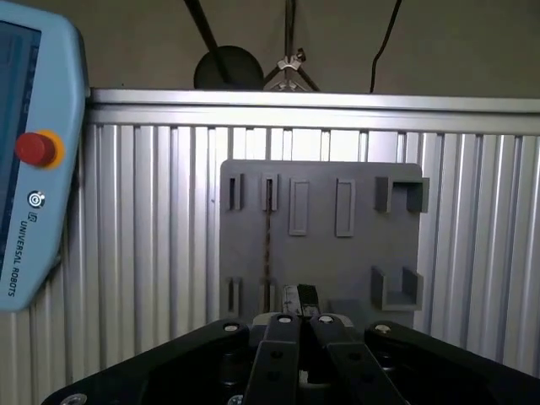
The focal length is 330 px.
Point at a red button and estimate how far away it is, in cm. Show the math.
Location: (35, 148)
Endpoints: (31, 163), (40, 134)
Apparent span = √((40 − 31)² + (163 − 134)²) = 30 px
Actual span ≈ 2.8 cm
Distance from the camera = focal length × actual span / apparent span = 330 × 2.8 / 30 = 30.8 cm
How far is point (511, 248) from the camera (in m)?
0.348
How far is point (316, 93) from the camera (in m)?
0.342
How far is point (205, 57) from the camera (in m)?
1.111
